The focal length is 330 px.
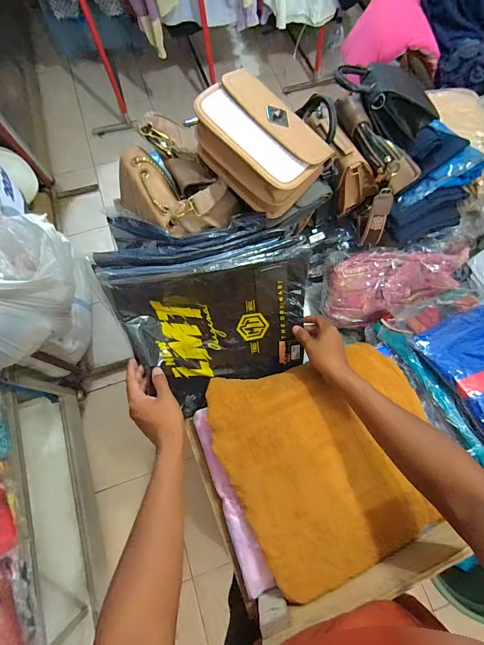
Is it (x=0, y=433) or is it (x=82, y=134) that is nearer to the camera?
(x=0, y=433)

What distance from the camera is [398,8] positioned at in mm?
1212

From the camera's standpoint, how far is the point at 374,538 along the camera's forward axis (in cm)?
53.4

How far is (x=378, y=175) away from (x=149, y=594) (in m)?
0.70

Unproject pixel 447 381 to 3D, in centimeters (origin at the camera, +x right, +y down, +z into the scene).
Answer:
(39.7, 11.4, 60.5)

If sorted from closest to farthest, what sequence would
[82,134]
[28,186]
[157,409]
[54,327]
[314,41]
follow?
[157,409] < [54,327] < [28,186] < [314,41] < [82,134]

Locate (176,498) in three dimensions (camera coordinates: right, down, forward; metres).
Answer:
(-0.085, 0.236, 0.446)

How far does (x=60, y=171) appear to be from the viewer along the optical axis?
6.064 ft

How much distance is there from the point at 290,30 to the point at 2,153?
160.3cm

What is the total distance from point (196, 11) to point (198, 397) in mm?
1816

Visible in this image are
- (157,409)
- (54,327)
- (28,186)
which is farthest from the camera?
(28,186)

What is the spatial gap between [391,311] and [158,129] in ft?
1.96

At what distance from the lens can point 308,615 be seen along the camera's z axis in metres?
0.47

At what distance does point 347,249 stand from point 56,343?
1.01 meters

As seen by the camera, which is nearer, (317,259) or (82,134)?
(317,259)

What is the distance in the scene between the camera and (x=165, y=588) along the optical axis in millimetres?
376

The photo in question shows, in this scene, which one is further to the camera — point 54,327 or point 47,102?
point 47,102

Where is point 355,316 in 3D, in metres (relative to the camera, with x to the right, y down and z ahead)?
(0.278, -0.015, 0.779)

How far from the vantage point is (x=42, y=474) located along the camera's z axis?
3.741 ft

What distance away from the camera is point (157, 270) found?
1.735ft

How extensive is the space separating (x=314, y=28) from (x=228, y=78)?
1.78 m

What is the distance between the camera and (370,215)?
63.4cm

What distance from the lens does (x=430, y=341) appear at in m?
0.65
